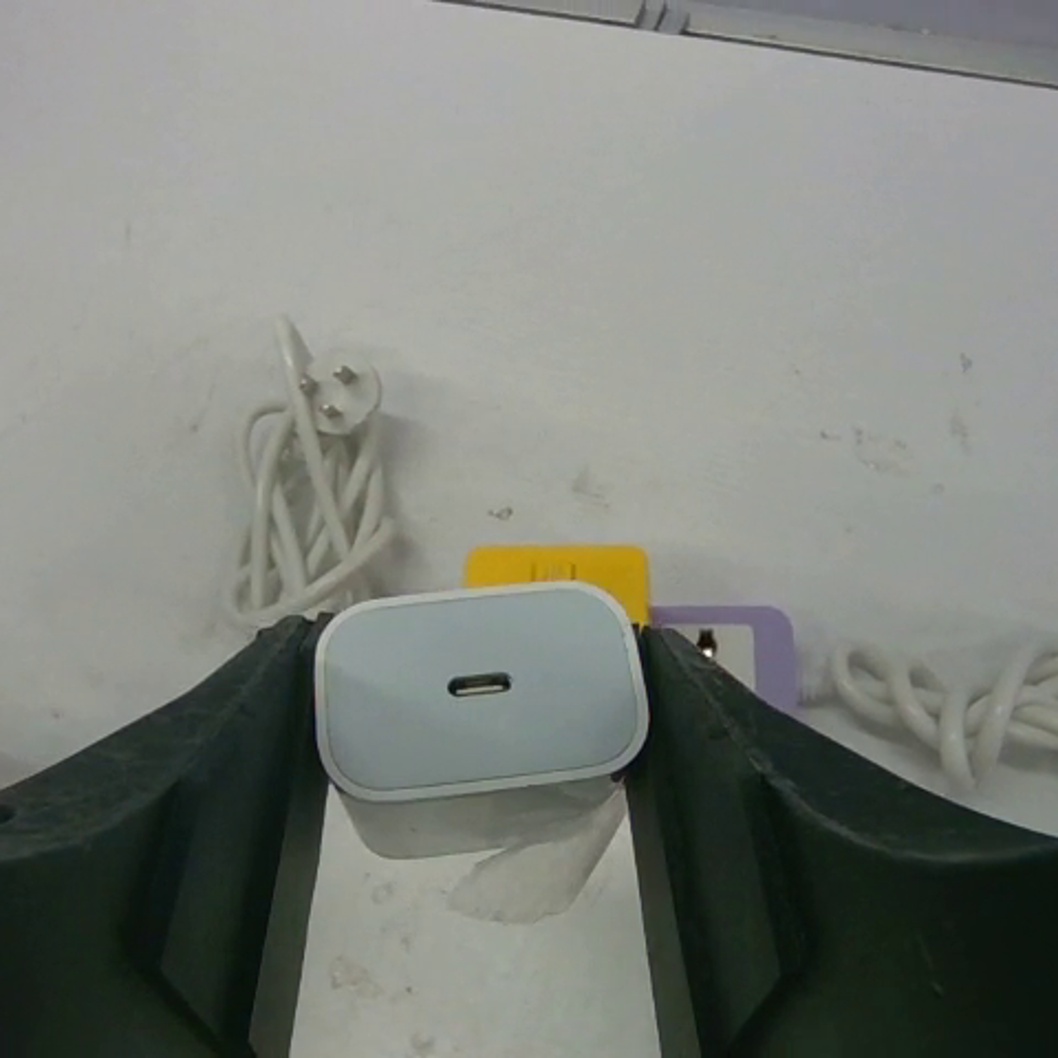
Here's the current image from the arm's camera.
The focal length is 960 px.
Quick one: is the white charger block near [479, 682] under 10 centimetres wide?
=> Yes.
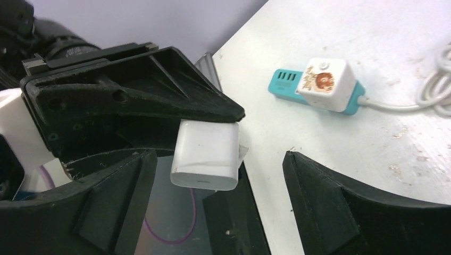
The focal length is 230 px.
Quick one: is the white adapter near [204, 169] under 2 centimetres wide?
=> No.
